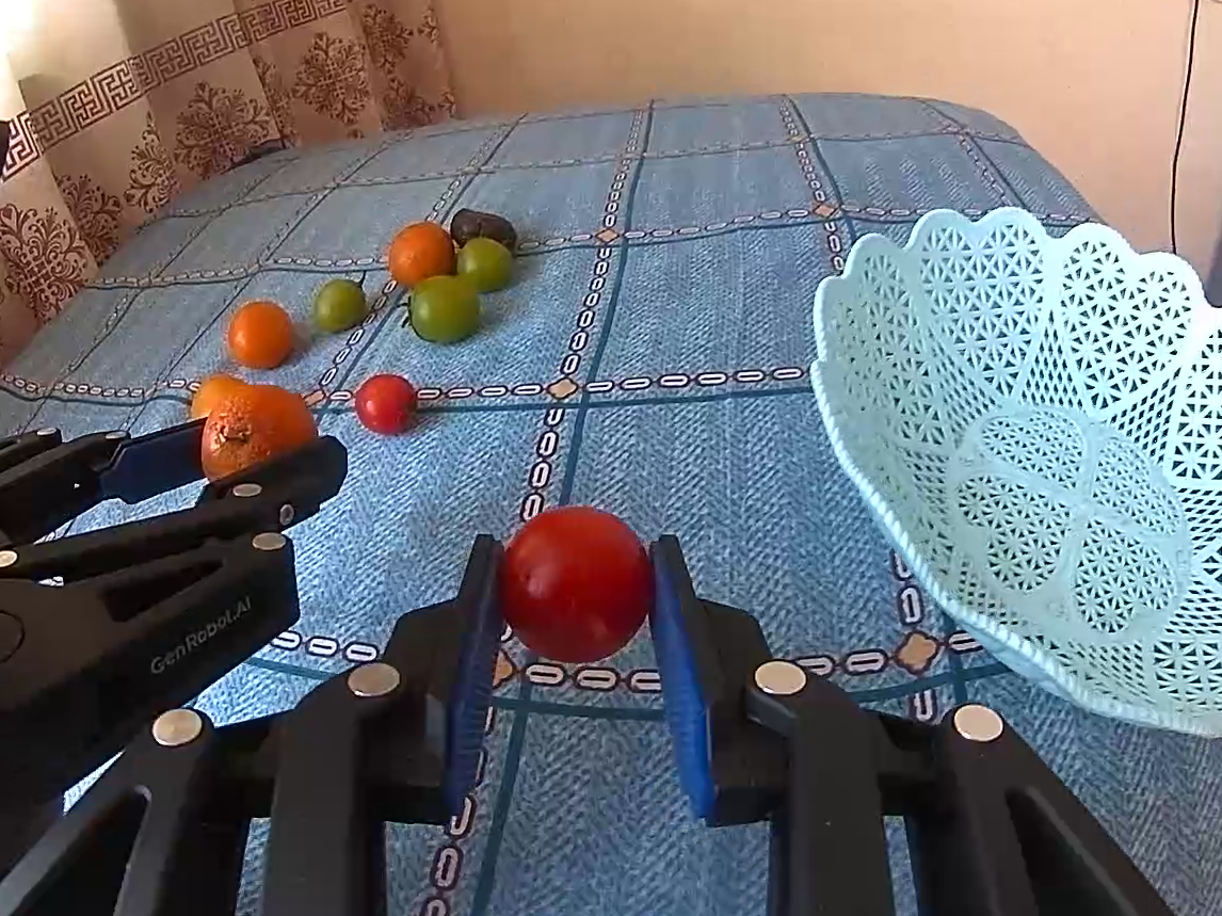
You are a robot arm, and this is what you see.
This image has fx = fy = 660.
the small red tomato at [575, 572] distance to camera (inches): 4
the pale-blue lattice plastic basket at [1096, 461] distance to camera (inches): 7
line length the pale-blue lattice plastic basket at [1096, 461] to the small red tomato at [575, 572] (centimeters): 21
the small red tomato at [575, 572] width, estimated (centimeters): 3
